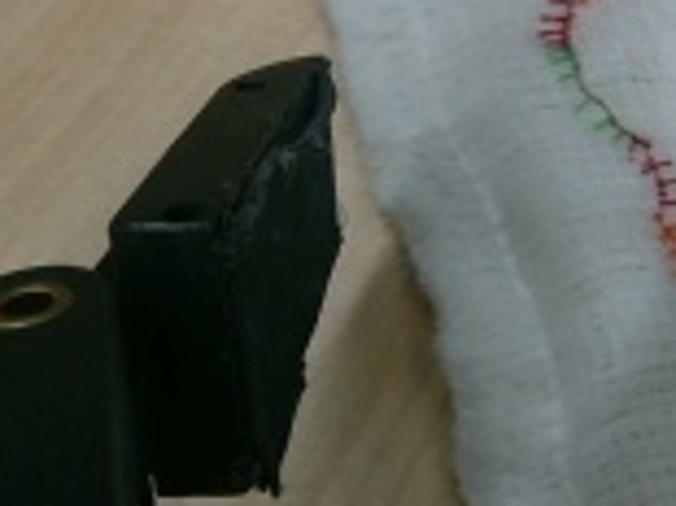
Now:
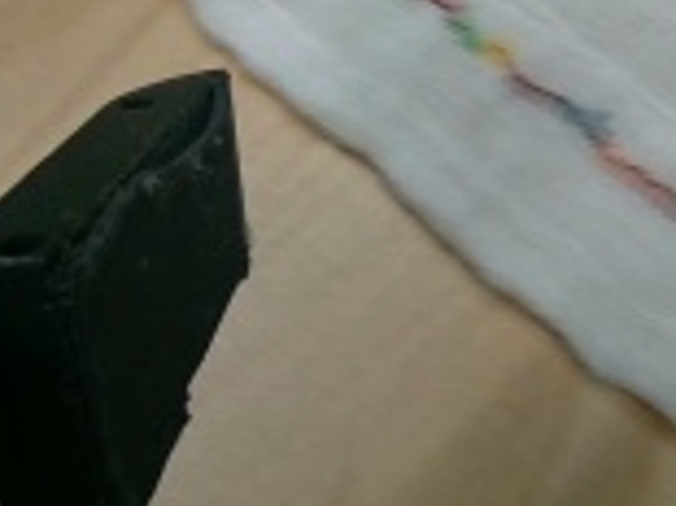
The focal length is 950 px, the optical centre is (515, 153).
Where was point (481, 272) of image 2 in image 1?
out of view
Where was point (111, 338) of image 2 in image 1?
on the gripper
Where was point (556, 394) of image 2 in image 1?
out of view
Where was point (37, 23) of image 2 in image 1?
out of view
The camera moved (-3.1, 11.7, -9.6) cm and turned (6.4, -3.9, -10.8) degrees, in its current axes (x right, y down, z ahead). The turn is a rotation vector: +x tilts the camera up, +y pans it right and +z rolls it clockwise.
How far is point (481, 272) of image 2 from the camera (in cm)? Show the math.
Match in image 1: out of view, so can't triangulate
Estimated depth ≈ 15.3 cm
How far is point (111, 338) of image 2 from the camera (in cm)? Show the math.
Match in image 1: it moves with the camera, so can't triangulate
Estimated depth ≈ 7.2 cm
